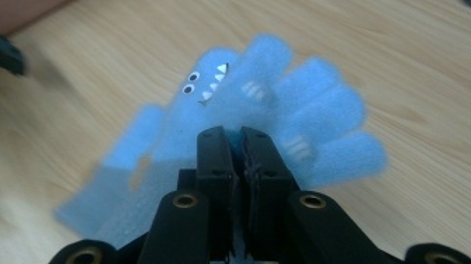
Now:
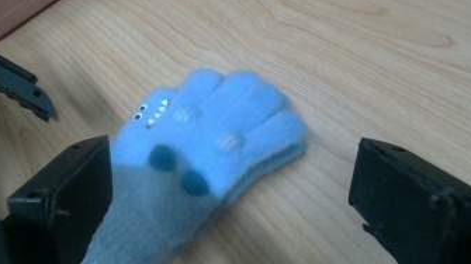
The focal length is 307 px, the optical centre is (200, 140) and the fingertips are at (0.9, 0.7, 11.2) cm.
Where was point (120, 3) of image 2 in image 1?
[102, 25]
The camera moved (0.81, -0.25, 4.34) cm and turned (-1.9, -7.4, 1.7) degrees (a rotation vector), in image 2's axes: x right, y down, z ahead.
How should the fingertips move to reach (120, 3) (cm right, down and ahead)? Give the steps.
Same point in image 1: (102, 25)
Lens distortion: small
Without the rotation = (102, 25) rotated by (1.9, 7.4, -1.7) degrees = (140, 20)
Disparity in x = 140 − 120 = 20 px
Pixels from centre = 140 − 200 = -60 px
Depth = (focal length × move right − pixels from centre × move ahead) / disparity = (307 × 0.81 − (-60) × 4.34) / 20 = (248.67 − (-260.4)) / 20 = 509.07 / 20 = 25.5 cm
Right of the camera = (x − centre x) × depth / focal length = (120 − 200) × 25.5 / 307 = -6.6 cm
Down from the camera = (y − centre y) × depth / focal length = (3 − 140) × 25.5 / 307 = -11.4 cm
From the fingertips = (right, down, depth) − fingertips = (-6.6, -11.4, 25.5) − (0.9, 0.7, 11.2) = (-7.5, -12.1, 14.3) cm
Between the fingers? no
